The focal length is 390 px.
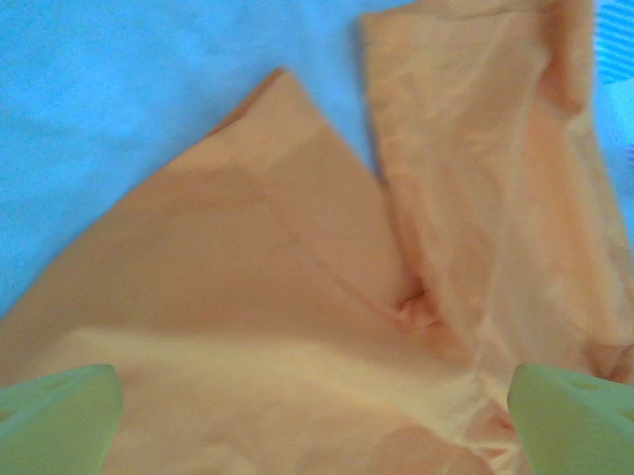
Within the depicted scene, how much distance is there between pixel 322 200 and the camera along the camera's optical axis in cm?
24.7

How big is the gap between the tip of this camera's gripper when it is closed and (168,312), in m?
0.131

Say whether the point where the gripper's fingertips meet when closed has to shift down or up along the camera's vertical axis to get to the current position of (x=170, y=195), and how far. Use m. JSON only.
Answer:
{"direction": "up", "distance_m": 0.057}

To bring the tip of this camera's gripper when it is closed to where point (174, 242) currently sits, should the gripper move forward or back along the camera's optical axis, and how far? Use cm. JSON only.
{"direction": "forward", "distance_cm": 10.7}

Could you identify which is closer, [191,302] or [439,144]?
[191,302]

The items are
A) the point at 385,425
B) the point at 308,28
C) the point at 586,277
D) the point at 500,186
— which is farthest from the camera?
the point at 586,277

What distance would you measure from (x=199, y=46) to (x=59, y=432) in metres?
0.188

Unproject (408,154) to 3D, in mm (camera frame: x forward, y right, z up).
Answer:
(283, 71, 61)

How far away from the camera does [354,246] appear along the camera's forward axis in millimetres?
262

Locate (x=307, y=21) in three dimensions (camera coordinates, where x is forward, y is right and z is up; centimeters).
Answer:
(23.4, -0.2, 13.2)

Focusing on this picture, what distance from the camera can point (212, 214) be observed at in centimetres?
21.0

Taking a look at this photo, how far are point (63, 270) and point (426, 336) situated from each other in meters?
0.230

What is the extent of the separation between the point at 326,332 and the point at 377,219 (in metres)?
0.085

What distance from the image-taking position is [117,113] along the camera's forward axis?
0.601 ft

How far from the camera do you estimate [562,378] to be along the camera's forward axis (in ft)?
0.263

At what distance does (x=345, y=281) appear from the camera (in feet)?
0.852

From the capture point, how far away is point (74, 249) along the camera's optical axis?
0.177m

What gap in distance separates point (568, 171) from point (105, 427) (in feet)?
1.508

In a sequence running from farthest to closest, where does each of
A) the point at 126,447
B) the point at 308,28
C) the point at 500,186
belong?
the point at 500,186
the point at 308,28
the point at 126,447

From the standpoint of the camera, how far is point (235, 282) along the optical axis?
219 mm

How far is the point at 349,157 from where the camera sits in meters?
0.256

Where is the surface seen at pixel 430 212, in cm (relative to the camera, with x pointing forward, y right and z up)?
(29.8, 9.1, 2.0)

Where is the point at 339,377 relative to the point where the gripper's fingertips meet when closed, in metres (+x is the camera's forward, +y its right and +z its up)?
(0.169, 0.018, -0.058)

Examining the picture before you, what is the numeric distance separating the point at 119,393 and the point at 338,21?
0.241 m

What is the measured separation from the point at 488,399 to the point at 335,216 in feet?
0.661

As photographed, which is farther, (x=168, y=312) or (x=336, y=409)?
(x=336, y=409)
